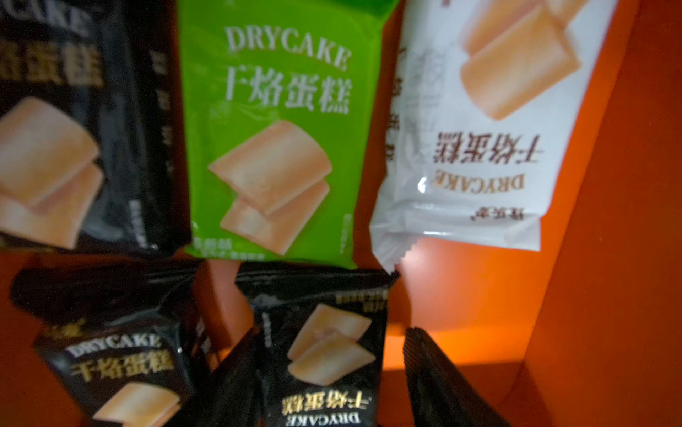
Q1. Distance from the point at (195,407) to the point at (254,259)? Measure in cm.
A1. 3.4

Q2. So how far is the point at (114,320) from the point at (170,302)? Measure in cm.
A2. 1.5

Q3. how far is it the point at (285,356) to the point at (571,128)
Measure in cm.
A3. 10.0

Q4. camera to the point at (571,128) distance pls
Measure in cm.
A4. 6.0

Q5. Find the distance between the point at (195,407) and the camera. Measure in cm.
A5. 5.6

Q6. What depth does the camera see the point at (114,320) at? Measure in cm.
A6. 6.9

